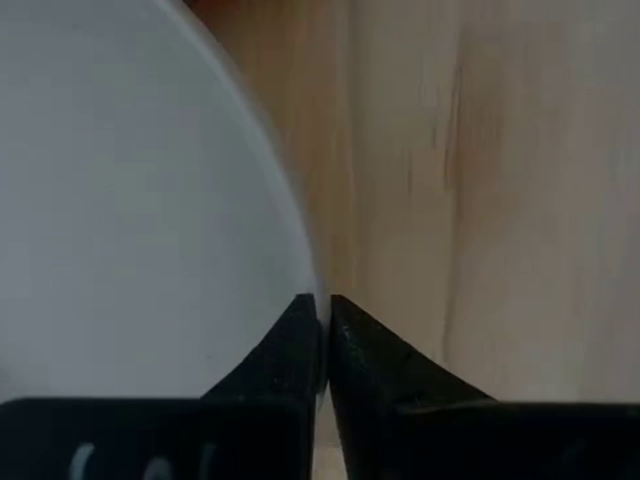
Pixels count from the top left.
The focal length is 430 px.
I want to know how far the point at 547,175 is from the camera. Round it.
~21cm.
Distance of the point at 555,295 from camera < 9cm? (Y/N)
N.
Length of the straight line joining the point at 594,258 and the point at 547,175? Round it.
~5cm.
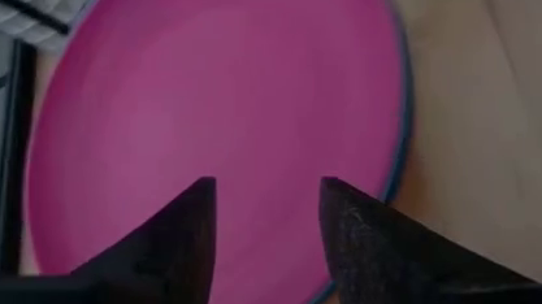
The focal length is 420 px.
I want to know how far the point at 60,127 is from the camera. Round it.
~22cm.
Distance of the point at 514,18 from camera < 9cm? (Y/N)
N.
Length of the straight line joining the point at 514,18 and the point at 514,107? Round it.
~5cm.
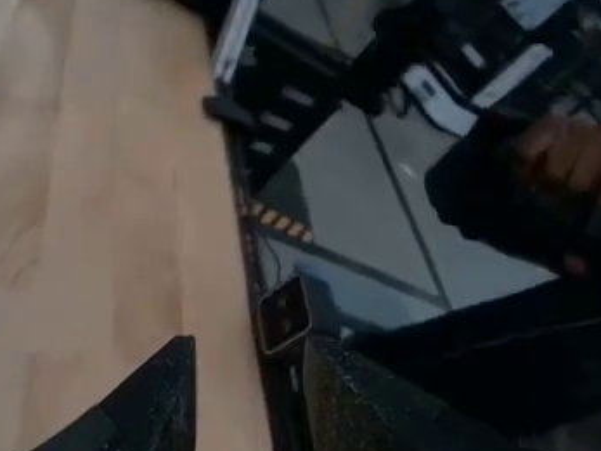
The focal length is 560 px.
I want to know how far the point at 226,141 is from the camera. Round it.
~54cm.
Distance of the point at 168,151 from camera < 24cm? (Y/N)
N.
Length of the straight line joining the point at 226,141 and the point at 106,9? Round it.
~18cm.
